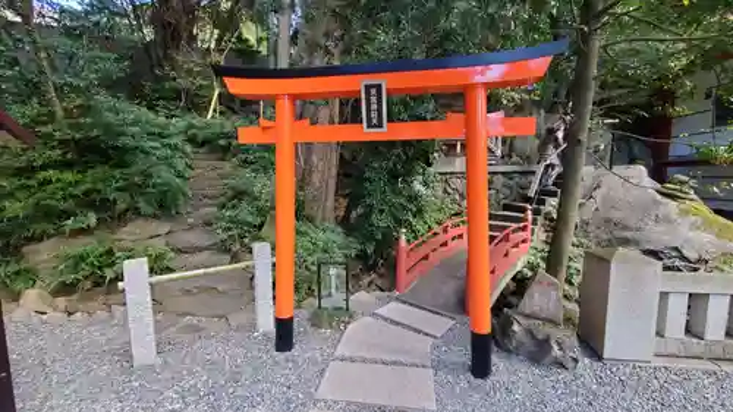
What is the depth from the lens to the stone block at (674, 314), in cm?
307.0
